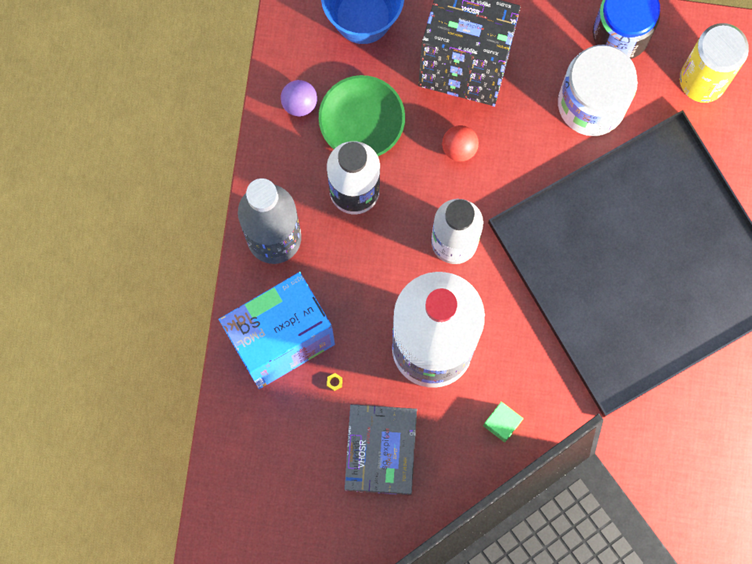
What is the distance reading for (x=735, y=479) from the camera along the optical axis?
208.9cm

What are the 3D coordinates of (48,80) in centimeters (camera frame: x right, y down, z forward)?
(-50.4, -31.1, 299.2)

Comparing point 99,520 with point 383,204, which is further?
point 99,520

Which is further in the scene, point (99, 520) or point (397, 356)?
point (99, 520)

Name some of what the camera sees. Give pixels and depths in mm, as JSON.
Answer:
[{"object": "jar", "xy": [627, 24], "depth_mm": 2070}, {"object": "can", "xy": [714, 62], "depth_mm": 2026}]

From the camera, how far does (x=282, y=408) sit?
210.2cm

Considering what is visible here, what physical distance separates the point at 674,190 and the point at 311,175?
400mm

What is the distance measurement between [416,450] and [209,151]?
100.4cm

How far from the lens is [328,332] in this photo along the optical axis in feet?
6.557

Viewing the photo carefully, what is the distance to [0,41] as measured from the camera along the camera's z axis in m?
3.002

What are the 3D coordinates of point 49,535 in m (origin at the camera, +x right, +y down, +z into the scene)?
(-0.484, 0.376, 2.879)

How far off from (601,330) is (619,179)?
0.554 feet

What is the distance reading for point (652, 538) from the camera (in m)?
2.067

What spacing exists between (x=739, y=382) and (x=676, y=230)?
7.06 inches

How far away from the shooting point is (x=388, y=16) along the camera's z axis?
7.114 feet

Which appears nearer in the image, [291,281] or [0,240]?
[291,281]

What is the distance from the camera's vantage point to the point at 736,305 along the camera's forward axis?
211.7 centimetres

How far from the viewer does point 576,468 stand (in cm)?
208.0
